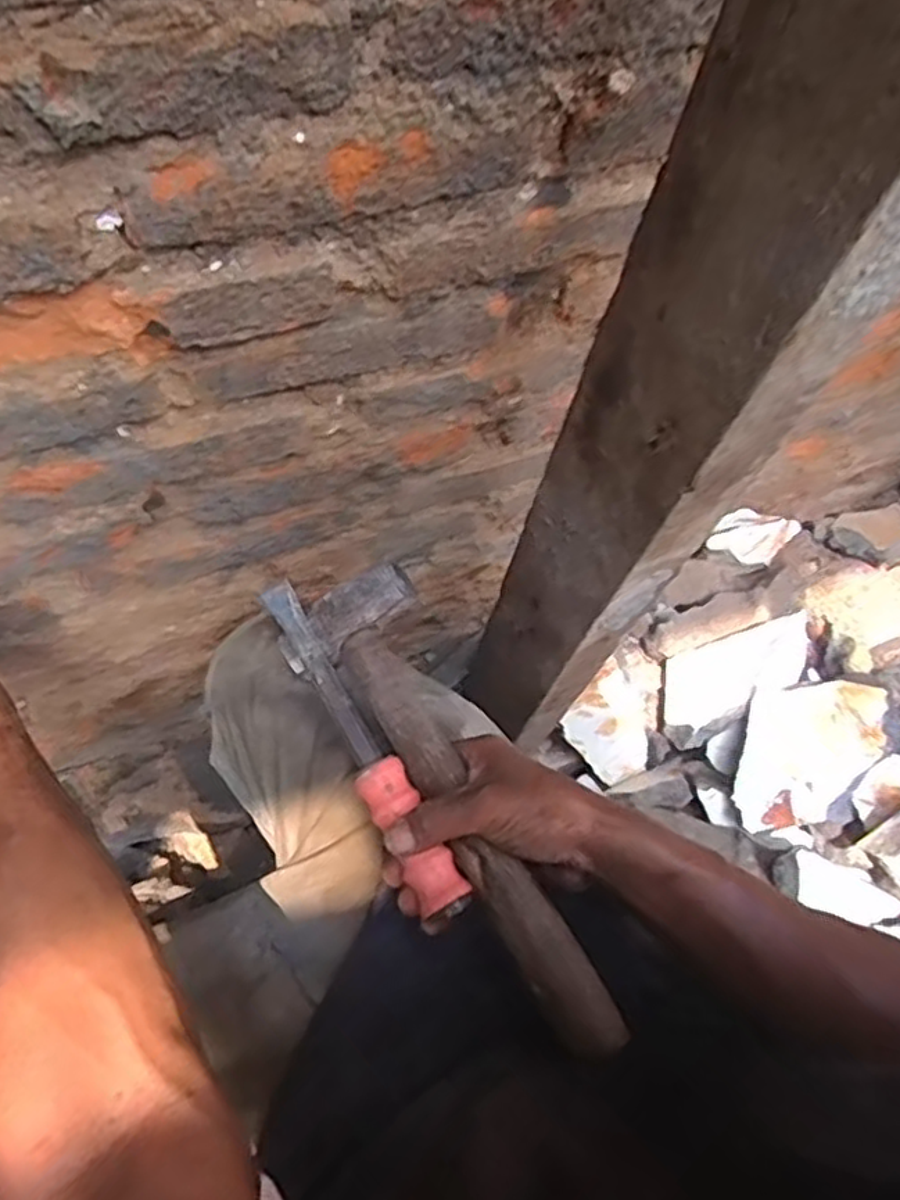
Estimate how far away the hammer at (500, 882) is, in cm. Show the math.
Edge pixels: (350, 579), (582, 1054)
Physical size across the line of sight ≈ 31.6 cm
Apparent size = √((582 − 350)² + (1054 − 579)²) = 529 px
Focal length ≈ 820 px
Distance = focal length × physical size ÷ apparent size = 820 × 31.6 ÷ 529 = 49.0 cm
